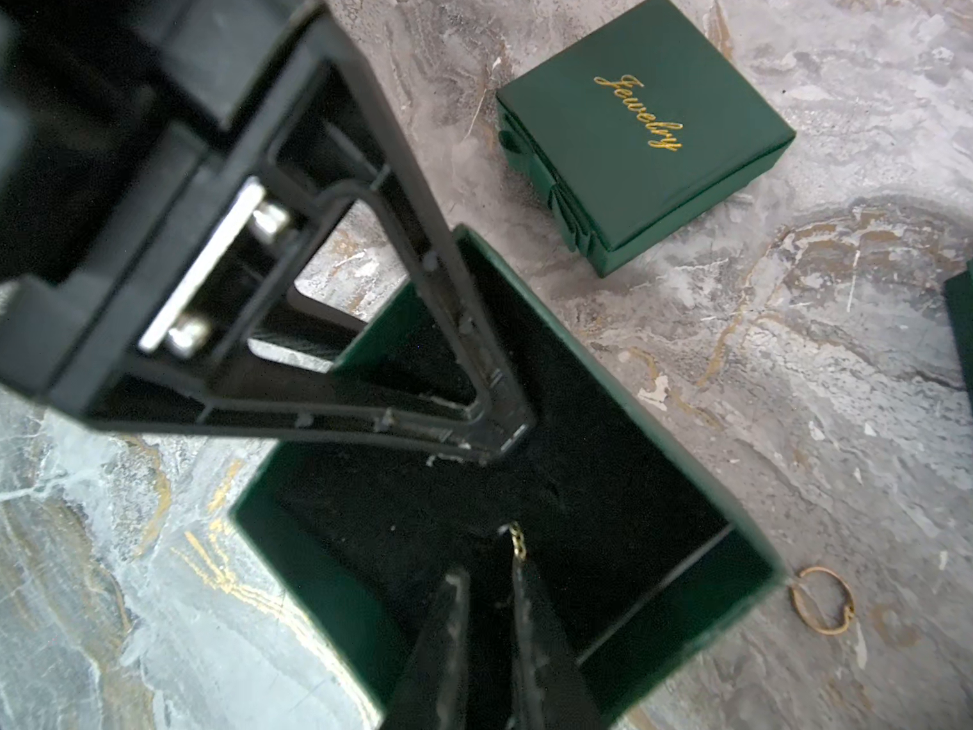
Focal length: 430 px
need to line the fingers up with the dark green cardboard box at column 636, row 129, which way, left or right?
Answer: right
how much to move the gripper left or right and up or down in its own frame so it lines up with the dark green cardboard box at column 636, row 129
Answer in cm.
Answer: right: 5.5 cm, up: 8.3 cm
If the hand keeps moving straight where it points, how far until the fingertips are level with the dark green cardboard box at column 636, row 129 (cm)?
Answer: 12.7 cm
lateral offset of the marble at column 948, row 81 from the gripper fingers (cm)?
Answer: right: 21.3 cm
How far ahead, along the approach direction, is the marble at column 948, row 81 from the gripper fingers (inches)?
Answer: 6.8 in
